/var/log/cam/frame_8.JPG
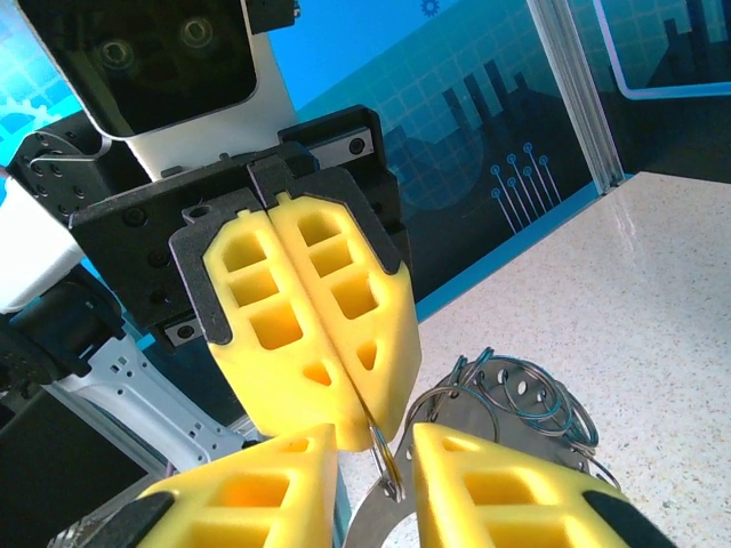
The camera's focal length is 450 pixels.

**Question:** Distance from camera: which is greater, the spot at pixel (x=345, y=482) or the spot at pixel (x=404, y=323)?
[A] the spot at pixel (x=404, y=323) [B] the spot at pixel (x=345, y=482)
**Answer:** [B] the spot at pixel (x=345, y=482)

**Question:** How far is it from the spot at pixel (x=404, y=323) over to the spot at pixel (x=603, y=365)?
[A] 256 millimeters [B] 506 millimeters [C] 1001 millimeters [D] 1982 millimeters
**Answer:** [B] 506 millimeters

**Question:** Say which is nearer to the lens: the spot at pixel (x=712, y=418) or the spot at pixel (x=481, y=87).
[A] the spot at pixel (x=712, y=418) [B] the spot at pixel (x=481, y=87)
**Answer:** [A] the spot at pixel (x=712, y=418)

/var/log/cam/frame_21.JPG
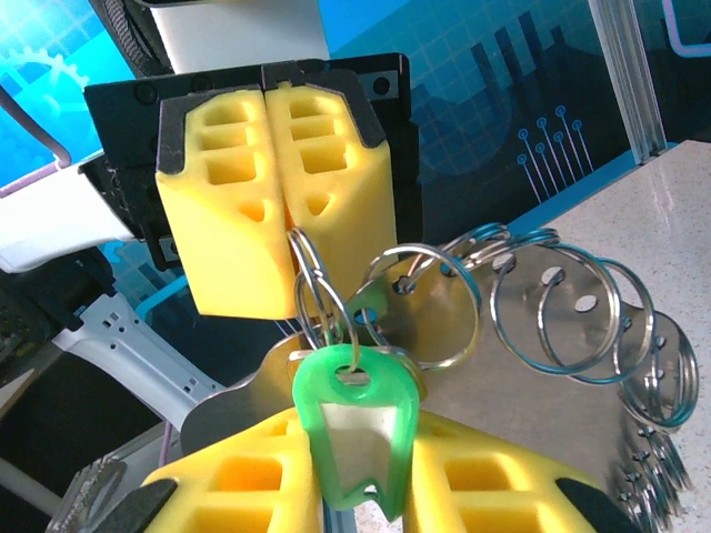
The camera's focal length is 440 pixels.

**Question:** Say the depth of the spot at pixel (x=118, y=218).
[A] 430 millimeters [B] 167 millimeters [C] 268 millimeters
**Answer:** [C] 268 millimeters

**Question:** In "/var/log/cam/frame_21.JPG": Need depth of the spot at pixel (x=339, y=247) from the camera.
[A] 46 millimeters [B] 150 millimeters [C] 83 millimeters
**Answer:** [C] 83 millimeters

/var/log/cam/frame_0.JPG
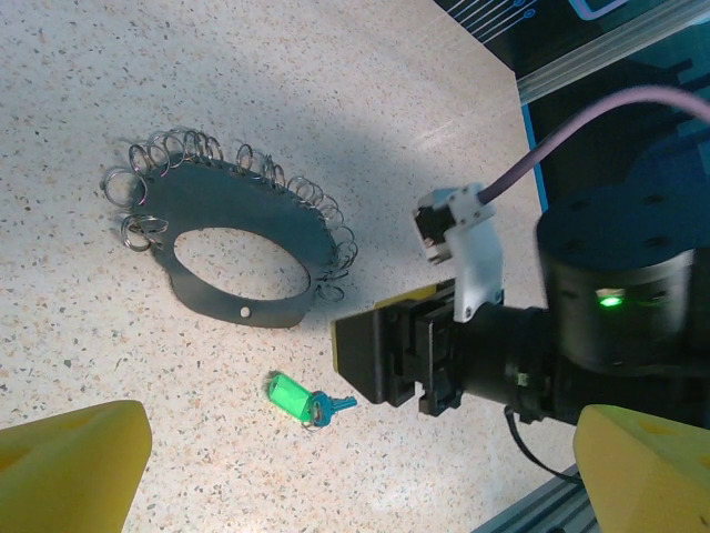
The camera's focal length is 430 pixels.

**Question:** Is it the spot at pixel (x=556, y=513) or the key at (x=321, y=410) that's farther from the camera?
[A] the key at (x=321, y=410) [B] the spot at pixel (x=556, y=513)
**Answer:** [B] the spot at pixel (x=556, y=513)

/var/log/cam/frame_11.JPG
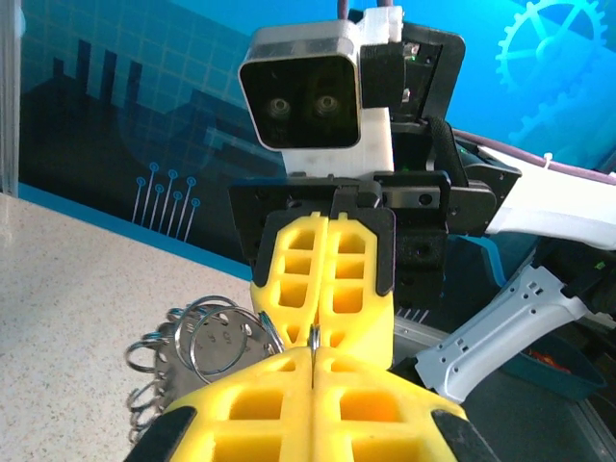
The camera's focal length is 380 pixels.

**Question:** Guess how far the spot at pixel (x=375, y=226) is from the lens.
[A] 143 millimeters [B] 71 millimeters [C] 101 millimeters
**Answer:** [A] 143 millimeters

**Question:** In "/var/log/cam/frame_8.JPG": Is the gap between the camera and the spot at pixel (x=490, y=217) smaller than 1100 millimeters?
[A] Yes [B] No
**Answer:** [A] Yes

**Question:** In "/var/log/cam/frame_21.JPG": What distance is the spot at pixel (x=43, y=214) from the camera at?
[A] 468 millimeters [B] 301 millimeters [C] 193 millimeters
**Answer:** [B] 301 millimeters

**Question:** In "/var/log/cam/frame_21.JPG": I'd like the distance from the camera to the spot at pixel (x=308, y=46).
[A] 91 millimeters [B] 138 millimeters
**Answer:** [B] 138 millimeters

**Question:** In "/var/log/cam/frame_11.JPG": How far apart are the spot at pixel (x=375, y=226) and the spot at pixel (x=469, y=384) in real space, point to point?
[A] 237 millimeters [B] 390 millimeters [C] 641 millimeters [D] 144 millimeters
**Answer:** [B] 390 millimeters

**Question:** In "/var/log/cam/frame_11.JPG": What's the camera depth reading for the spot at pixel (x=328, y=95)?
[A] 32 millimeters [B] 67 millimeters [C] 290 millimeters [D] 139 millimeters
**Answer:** [D] 139 millimeters

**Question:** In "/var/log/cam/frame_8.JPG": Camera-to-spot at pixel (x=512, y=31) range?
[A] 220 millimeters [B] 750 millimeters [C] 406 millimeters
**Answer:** [B] 750 millimeters

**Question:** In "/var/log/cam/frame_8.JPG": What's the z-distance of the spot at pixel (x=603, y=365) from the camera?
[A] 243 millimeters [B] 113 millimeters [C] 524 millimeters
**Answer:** [C] 524 millimeters

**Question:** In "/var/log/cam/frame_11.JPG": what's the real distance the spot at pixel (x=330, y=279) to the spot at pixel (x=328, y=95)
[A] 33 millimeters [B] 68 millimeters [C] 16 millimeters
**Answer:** [B] 68 millimeters

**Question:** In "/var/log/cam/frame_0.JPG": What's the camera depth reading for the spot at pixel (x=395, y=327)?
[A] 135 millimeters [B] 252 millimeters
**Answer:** [B] 252 millimeters

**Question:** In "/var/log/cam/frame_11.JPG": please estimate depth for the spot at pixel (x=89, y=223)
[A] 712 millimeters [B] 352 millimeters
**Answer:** [A] 712 millimeters

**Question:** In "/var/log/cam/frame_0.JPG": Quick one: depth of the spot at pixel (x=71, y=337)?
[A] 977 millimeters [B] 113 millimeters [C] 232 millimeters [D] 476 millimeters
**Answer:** [C] 232 millimeters

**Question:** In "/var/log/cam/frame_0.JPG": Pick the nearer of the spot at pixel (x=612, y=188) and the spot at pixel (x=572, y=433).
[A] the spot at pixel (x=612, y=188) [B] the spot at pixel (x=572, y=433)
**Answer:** [A] the spot at pixel (x=612, y=188)

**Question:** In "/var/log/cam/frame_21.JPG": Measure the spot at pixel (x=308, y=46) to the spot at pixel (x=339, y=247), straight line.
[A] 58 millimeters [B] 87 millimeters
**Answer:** [B] 87 millimeters

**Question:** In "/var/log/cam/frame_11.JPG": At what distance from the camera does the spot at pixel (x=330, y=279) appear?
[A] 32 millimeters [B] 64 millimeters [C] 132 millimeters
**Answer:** [C] 132 millimeters

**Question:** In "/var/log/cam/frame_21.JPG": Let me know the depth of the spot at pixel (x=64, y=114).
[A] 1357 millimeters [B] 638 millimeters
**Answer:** [B] 638 millimeters

